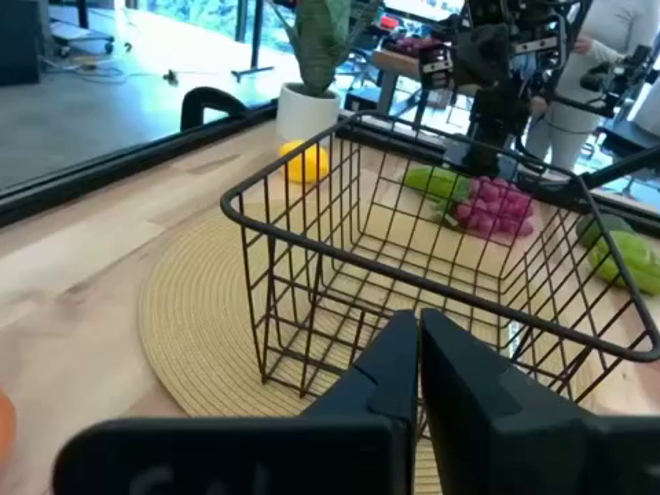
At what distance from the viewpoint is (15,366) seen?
0.277 meters

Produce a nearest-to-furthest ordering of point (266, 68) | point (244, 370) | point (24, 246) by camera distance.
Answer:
point (244, 370) < point (24, 246) < point (266, 68)

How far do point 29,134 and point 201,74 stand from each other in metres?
1.616

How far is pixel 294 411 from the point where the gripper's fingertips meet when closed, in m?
0.192

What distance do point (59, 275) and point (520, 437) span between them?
375 mm

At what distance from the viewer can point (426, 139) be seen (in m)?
0.800

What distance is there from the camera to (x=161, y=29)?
4713 mm

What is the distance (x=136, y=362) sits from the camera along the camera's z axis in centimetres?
29.3

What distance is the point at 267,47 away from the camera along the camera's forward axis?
461.2cm

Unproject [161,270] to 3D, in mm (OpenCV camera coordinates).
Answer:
(-135, 18, 374)

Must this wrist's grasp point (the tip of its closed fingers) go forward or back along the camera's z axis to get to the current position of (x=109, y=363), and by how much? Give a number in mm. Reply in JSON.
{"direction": "forward", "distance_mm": 181}

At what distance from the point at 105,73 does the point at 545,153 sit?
134.02 inches

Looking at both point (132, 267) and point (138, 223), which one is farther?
point (138, 223)

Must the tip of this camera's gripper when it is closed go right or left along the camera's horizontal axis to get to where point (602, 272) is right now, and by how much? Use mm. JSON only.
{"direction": "right", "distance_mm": 306}

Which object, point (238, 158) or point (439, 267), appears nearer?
point (439, 267)

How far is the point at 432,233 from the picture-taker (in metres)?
0.521

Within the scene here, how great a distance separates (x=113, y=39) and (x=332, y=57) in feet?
13.243

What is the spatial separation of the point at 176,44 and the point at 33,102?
1.849 meters

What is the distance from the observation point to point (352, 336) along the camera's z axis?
343mm

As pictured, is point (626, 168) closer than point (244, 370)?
No

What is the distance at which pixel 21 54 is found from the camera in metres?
3.090

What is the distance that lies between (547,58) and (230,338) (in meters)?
0.455

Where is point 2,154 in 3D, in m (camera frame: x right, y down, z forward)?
(-1.575, -0.448, 2.308)

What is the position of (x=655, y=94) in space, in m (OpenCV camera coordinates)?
(2.191, -1.038, 2.779)

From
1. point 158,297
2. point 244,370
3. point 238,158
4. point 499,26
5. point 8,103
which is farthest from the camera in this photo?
point 8,103

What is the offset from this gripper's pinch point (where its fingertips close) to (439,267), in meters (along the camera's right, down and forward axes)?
(0.093, 0.001, 0.347)

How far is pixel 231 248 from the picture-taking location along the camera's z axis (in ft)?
1.372
